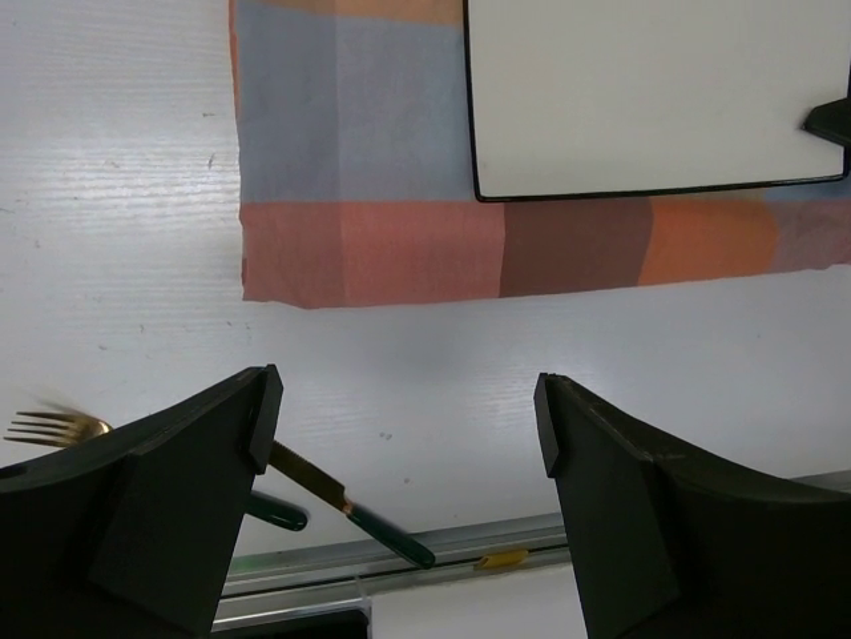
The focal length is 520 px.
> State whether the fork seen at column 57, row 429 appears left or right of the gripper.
Left
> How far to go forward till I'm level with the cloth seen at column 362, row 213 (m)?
0.174 metres
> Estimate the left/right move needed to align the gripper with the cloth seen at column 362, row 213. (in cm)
Left 3.4 centimetres
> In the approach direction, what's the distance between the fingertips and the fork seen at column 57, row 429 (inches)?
2.8 inches
